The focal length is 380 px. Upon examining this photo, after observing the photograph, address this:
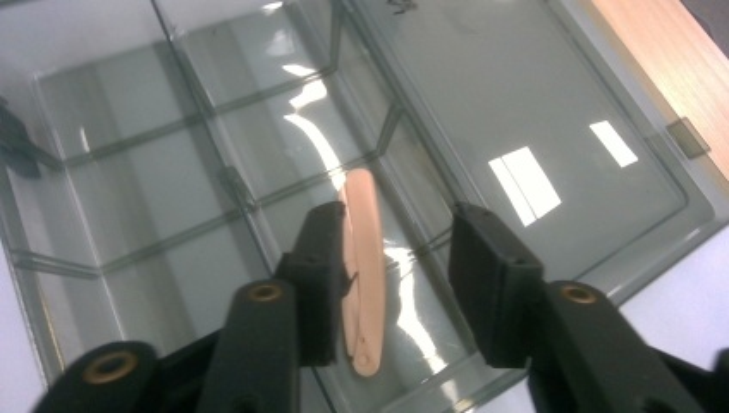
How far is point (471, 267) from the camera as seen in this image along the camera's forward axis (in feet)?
0.285

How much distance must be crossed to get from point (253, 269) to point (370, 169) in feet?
0.217

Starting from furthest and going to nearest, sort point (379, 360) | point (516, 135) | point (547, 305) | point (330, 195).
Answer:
point (516, 135) > point (330, 195) > point (379, 360) > point (547, 305)

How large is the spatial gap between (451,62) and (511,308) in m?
0.152

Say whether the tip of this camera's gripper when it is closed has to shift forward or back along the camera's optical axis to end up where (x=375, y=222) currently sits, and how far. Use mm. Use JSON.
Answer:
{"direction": "forward", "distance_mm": 41}

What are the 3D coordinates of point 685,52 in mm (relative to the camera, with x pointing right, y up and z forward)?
(207, 99, 240)

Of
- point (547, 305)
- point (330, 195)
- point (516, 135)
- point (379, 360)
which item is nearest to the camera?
point (547, 305)

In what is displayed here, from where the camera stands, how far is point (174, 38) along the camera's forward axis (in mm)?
176

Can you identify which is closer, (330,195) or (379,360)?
(379,360)

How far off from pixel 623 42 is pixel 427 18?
0.138 meters

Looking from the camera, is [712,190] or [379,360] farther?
[712,190]

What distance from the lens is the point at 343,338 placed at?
147 mm

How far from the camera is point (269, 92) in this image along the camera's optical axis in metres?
0.174

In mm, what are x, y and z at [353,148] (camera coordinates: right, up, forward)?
(-5, 26, 171)

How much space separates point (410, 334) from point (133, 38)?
0.184 meters

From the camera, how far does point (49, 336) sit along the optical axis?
13.8 cm

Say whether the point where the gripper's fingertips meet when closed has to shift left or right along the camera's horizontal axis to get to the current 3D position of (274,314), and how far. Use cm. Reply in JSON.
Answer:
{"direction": "left", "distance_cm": 2.4}

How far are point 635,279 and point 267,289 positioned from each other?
0.176 metres

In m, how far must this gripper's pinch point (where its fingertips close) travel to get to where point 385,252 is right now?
0.050

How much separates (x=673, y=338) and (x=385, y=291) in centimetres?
13.1

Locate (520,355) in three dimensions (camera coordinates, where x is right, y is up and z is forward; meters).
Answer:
(0.032, -0.030, 0.076)

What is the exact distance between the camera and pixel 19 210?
14.9 cm

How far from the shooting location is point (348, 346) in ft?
0.460

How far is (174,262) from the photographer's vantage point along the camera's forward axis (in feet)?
0.492

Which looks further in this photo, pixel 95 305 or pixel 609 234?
pixel 609 234

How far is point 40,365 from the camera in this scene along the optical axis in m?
0.135

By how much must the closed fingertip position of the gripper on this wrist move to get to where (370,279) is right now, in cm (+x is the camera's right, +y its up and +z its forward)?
(-0.6, -2.2, 3.4)
